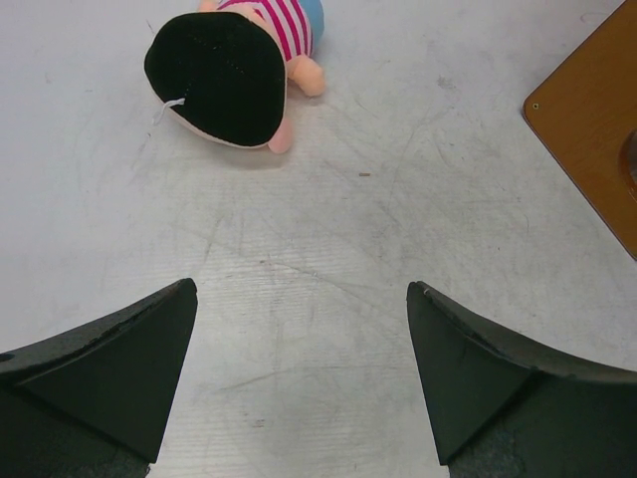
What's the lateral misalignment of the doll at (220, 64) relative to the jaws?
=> Close to 7 centimeters to the left.
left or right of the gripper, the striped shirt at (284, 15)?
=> From what I can see, left.
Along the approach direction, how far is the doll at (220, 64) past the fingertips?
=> Around 19 centimeters forward.
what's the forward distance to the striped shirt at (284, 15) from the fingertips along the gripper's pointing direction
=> 26 centimeters or so.
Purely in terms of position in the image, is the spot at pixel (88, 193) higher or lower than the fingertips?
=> The spot at pixel (88, 193) is higher in the image.
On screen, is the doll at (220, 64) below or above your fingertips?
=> The doll at (220, 64) appears above the fingertips in the picture.
